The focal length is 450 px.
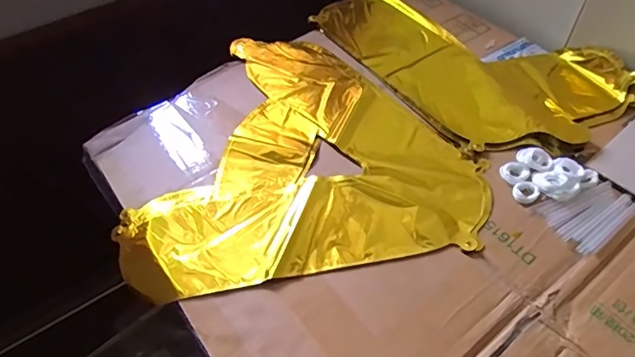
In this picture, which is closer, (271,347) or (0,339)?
(271,347)

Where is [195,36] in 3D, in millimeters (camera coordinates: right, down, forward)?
(-272, -318, 1005)

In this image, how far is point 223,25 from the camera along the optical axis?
3.485 feet

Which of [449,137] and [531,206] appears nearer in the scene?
[531,206]

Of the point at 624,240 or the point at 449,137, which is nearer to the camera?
the point at 624,240

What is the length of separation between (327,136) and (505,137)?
0.205m

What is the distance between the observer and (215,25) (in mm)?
1039

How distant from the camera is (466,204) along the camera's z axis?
18.20 inches

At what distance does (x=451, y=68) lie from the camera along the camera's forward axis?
0.598 metres

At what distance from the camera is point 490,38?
0.658 m

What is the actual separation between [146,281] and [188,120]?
218 millimetres

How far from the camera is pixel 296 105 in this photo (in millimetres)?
562

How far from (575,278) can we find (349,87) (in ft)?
1.099

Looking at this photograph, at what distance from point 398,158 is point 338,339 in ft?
0.705

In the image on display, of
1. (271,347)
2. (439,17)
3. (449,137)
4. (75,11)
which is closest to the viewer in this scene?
(271,347)

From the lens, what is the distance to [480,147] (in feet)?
1.679

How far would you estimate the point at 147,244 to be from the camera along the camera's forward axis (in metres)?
0.458

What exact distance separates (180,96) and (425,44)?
351mm

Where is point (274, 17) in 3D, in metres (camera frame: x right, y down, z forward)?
(-0.117, -0.441, 1.229)

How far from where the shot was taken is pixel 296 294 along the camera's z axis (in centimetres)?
41.3

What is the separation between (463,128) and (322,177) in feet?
0.597

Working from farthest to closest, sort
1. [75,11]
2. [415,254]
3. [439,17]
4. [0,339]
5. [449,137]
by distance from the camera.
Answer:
[0,339], [75,11], [439,17], [449,137], [415,254]

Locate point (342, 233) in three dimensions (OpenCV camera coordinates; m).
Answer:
(0.025, 0.055, 0.446)
